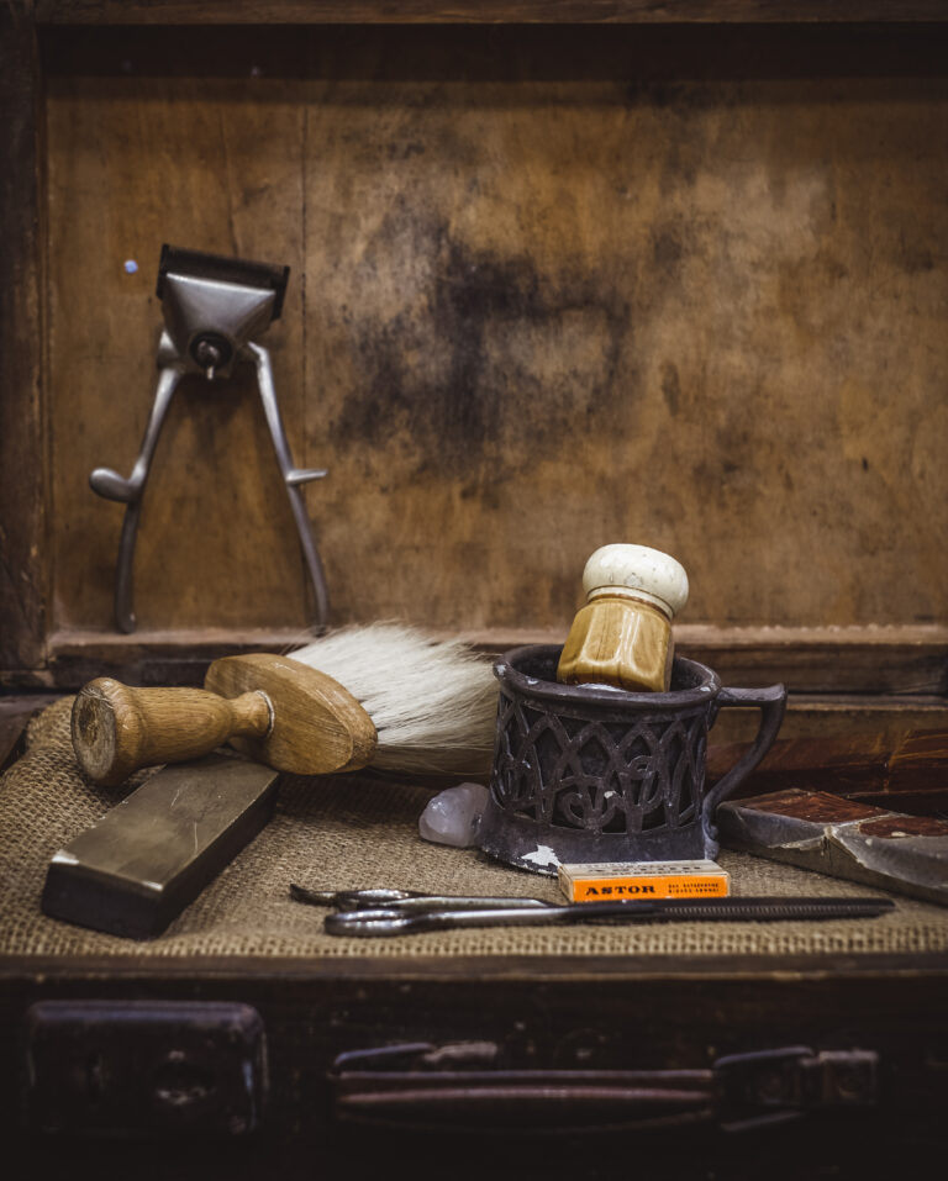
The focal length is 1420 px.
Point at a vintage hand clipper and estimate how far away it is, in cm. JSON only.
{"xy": [211, 352], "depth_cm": 51.8}
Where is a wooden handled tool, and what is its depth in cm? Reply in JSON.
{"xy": [305, 710], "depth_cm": 43.9}
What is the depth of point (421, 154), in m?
0.540
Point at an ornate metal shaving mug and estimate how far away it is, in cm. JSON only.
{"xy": [609, 765], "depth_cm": 40.2}
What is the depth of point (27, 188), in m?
0.520
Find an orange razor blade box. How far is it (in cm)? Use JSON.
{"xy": [644, 880], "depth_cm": 38.9}
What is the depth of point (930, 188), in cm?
53.9
